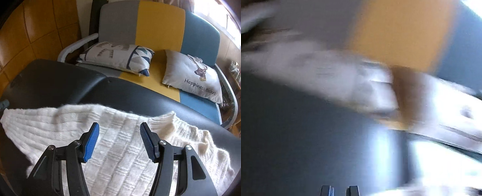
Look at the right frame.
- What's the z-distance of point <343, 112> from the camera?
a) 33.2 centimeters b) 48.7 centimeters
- a)
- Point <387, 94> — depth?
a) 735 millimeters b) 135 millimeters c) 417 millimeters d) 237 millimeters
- a)
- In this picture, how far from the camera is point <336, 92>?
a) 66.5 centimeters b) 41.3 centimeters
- a)
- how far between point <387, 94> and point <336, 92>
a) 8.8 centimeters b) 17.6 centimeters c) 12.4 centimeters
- b)
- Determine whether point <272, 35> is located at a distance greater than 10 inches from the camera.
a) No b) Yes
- b)
